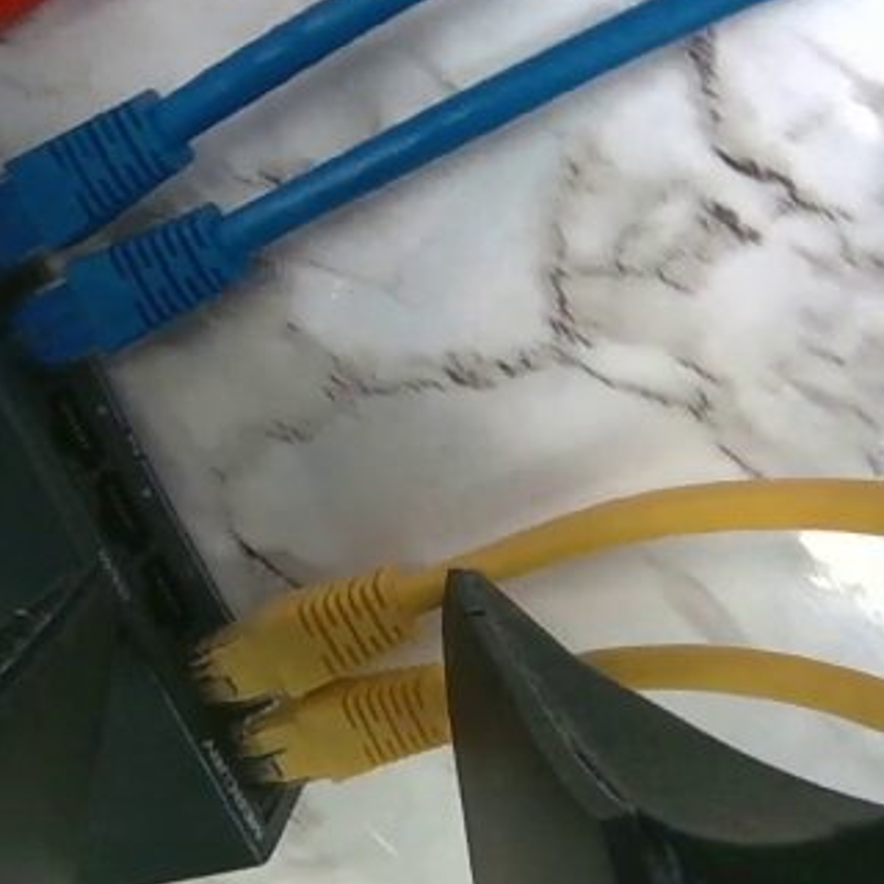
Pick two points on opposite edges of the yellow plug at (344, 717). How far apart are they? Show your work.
Real size ≈ 1.4 cm
Endpoints: (333, 683), (363, 772)
Apparent size = √((363 − 333)² + (772 − 683)²) = 94 px
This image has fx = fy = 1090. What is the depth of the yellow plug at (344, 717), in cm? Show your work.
Depth = focal length × real size / apparent size = 1090 × 1.4 / 94 = 16.2 cm
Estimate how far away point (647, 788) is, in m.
0.075
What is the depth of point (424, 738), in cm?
15.8
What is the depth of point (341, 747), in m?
0.162
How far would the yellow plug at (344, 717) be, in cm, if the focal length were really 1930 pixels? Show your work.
Depth = focal length × real size / apparent size = 1930 × 1.4 / 94 = 28.7 cm
